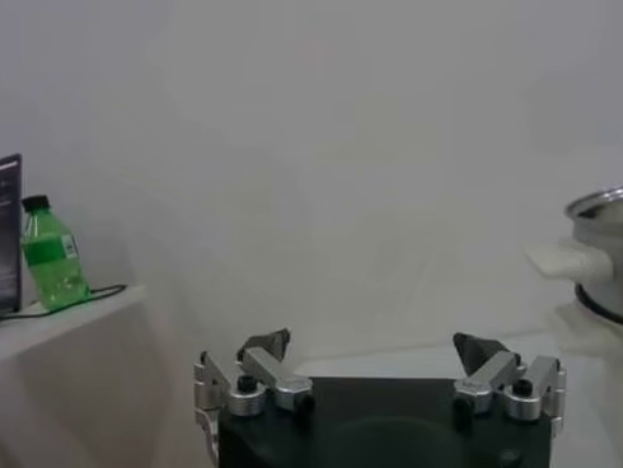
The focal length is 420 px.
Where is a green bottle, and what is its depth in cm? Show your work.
Position in the image: (54, 254)
Edges: (31, 195), (68, 304)
Span in pixels = sqrt((68 - 31)^2 + (304 - 195)^2) = 115 px
Physical span ≈ 16.4 cm
Distance from the camera = focal length * physical span / span in pixels = 420 * 16.4 / 115 = 59.9 cm
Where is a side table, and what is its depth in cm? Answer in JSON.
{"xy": [37, 331], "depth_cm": 49.9}
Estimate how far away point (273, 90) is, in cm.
68.3
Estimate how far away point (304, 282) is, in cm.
73.3
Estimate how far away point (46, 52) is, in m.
0.781
